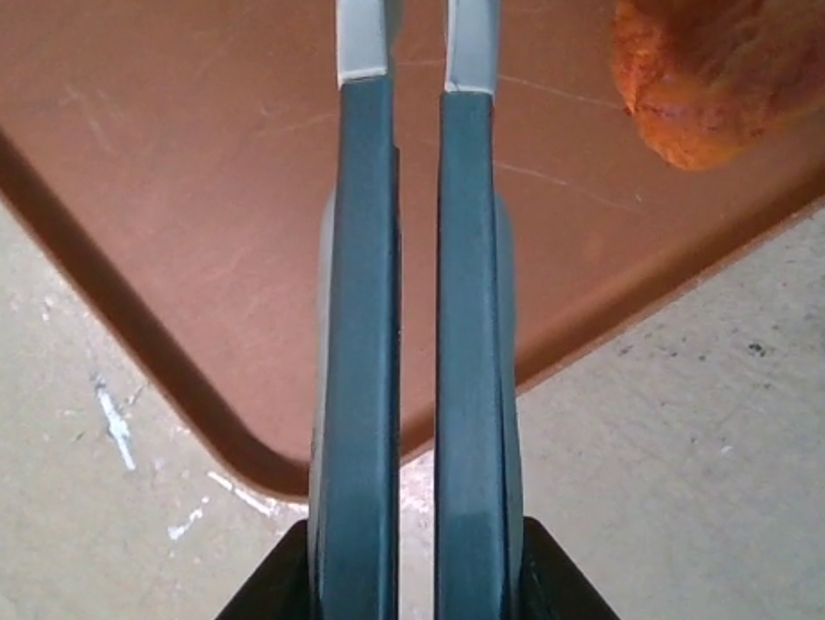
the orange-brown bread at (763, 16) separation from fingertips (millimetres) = 131
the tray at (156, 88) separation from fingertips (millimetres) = 170
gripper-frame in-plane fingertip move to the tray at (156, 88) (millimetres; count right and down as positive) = (-79, -36)
